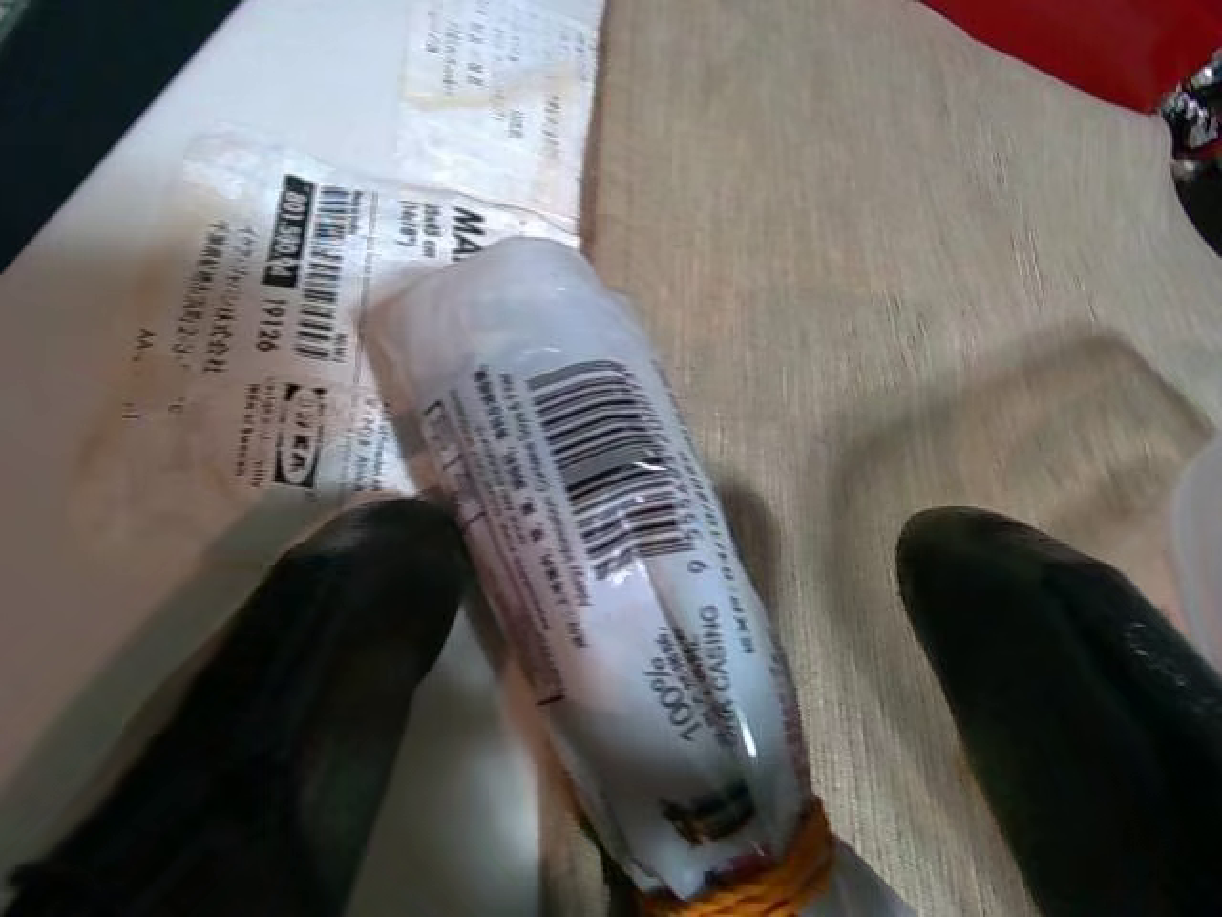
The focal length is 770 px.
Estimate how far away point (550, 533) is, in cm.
9.4
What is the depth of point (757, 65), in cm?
22.5
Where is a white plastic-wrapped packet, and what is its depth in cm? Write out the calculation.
Position in the image: (617, 587)
Opposite edges: (522, 661), (739, 561)
Size in pixels = √((739 - 522)² + (661 - 561)²) = 239 px
True size ≈ 3.0 cm
Distance from the camera = focal length × true size / size in pixels = 770 × 3.0 / 239 = 9.7 cm
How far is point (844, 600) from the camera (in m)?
0.139
